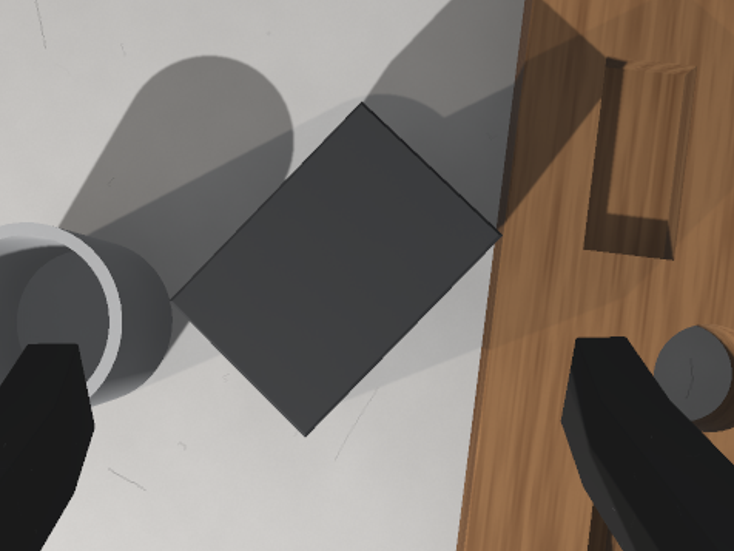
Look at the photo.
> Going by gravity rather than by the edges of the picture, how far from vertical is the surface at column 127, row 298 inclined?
0°
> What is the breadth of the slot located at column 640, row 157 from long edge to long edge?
1.0 inches
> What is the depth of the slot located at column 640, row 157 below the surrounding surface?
0.4 inches
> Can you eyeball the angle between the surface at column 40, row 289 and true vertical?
90°
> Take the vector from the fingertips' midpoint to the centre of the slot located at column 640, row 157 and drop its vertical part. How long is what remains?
4.0 inches
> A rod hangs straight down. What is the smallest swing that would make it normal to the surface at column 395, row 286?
0°
